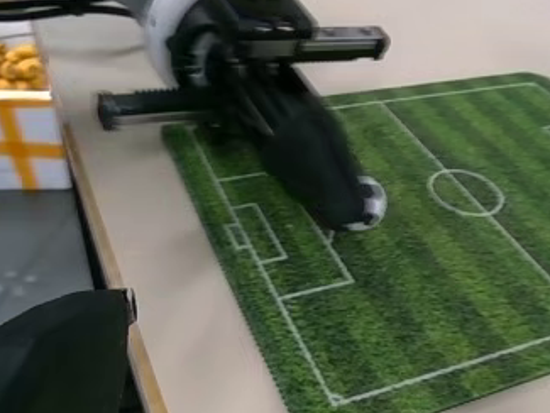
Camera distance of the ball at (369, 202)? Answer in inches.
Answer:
~9.5 in.
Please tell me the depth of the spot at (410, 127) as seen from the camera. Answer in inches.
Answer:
~13.4 in.
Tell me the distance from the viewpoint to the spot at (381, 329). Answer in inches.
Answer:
~8.9 in.
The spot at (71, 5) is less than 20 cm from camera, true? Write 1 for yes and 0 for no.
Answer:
0
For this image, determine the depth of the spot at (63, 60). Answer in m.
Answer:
~0.386 m.
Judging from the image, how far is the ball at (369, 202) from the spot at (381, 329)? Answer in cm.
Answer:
~4.7 cm.
